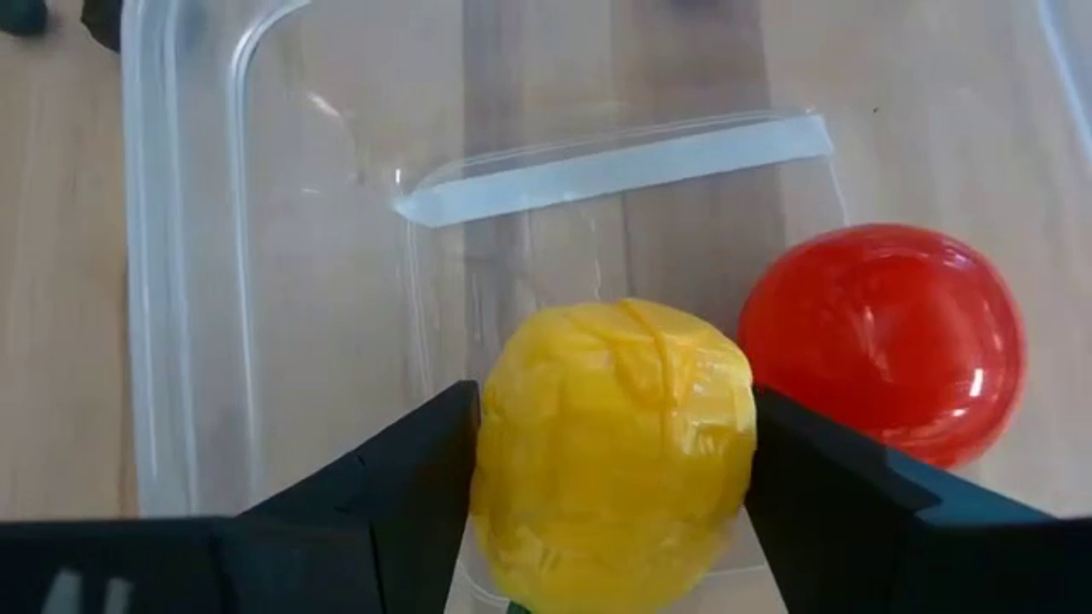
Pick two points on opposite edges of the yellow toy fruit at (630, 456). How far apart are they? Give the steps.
Physical size ≈ 4.3 cm
Edges: (476, 456), (751, 456)
Apparent size = 751 - 476 = 275 px
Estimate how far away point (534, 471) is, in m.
0.081
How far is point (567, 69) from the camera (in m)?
0.148
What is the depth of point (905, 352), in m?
0.103
